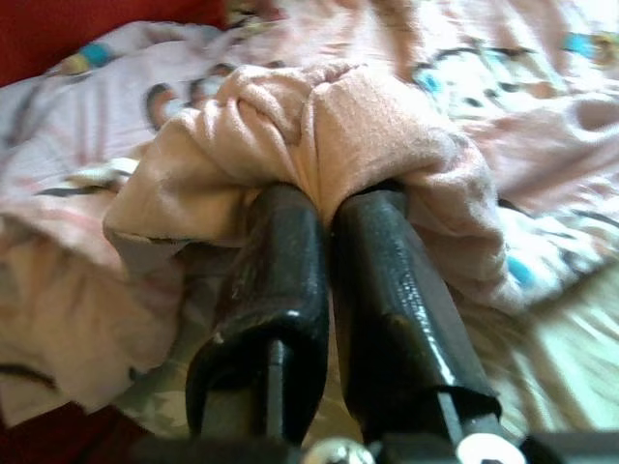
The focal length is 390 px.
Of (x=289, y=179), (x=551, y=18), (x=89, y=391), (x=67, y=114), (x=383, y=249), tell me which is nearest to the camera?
(x=383, y=249)

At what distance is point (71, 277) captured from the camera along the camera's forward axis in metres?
0.301

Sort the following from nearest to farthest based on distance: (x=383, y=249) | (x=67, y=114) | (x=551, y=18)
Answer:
1. (x=383, y=249)
2. (x=67, y=114)
3. (x=551, y=18)

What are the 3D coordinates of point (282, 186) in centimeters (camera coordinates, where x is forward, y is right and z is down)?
(8.6, -0.6, -1.0)

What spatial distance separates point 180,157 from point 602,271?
1.361 ft

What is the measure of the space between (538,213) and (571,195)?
0.138 feet

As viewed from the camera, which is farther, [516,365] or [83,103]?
[83,103]

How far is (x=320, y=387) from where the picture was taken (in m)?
0.071

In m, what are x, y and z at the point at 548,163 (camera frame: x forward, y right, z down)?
(0.392, 0.247, -0.067)

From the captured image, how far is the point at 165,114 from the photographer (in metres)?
0.456

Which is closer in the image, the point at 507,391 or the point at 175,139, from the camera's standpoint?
the point at 175,139

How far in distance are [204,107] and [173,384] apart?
30.6cm

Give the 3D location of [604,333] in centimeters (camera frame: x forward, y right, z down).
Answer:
(33.3, 25.9, 9.0)

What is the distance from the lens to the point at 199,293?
35.4 centimetres

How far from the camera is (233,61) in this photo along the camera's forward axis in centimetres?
55.3

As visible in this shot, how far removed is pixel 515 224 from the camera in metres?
0.362

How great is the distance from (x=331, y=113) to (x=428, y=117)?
2.2 cm

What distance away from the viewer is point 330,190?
81 millimetres

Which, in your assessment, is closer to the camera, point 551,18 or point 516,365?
point 516,365

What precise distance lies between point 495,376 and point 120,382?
30.5 cm

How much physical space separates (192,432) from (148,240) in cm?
5.2

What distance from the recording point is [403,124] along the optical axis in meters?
0.081

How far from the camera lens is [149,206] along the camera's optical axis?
97mm
